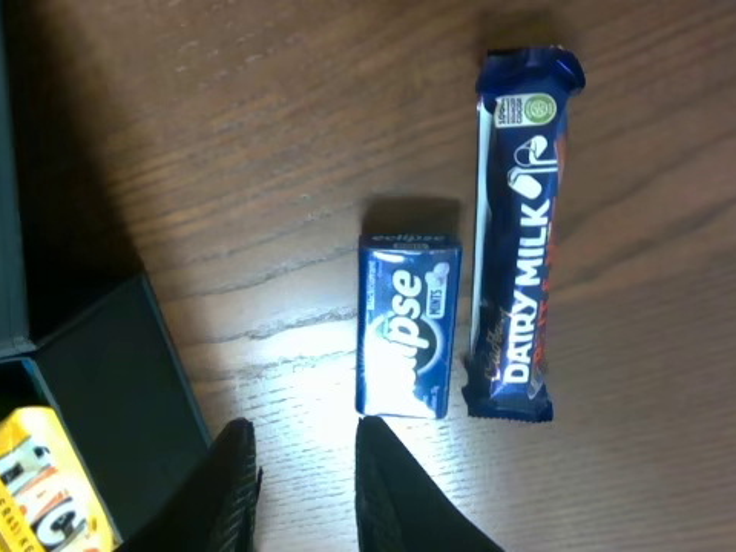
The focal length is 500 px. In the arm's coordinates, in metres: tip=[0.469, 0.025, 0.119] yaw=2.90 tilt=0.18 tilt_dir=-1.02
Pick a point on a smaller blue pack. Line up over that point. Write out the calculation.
Smaller blue pack: pixel (407, 261)
Spot straight below the gripper: (339, 266)
Error right in the picture ≈ 0.027 m
Error up in the picture ≈ 0.010 m
Picture right, in the arm's axes = (cos(yaw), sin(yaw)) = (cos(2.90), sin(2.90)) = (-0.971, 0.239)
Picture up, in the arm's axes = (-sin(yaw), cos(yaw)) = (-0.239, -0.971)
Move = error right × picture right + error up × picture up = 0.027 × (-0.971, 0.239) + 0.010 × (-0.239, -0.971) = (-0.029, -0.003) m
New position = tip + move = (0.469, 0.025) + (-0.029, -0.003) = (0.440, 0.022) m
Length of the move = √((-0.029)² + (-0.003)²) = 0.029 m
Lined up to begin with (within 0.02 m)? 0.029 ≥ 0.02, so no
